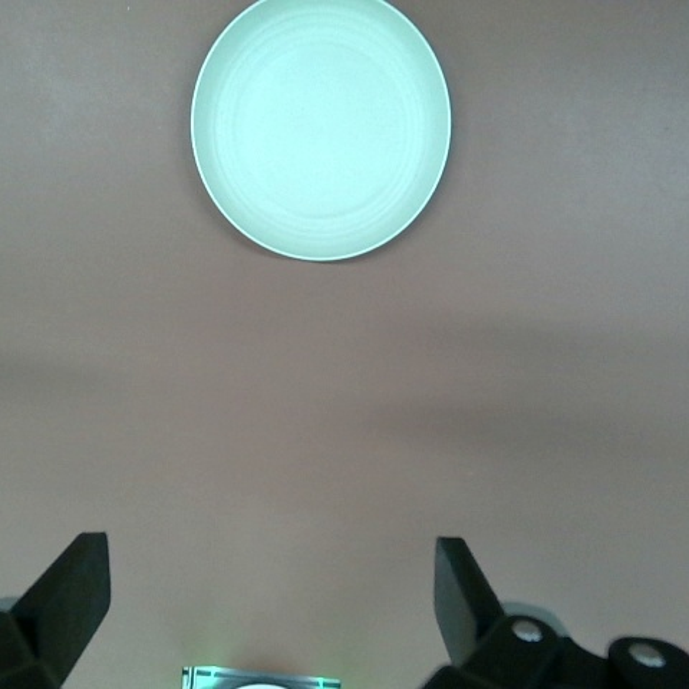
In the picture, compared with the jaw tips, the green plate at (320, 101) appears higher.
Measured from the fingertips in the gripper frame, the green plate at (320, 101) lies 2 centimeters right, 24 centimeters up and 36 centimeters forward.
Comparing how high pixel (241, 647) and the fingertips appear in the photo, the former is lower.
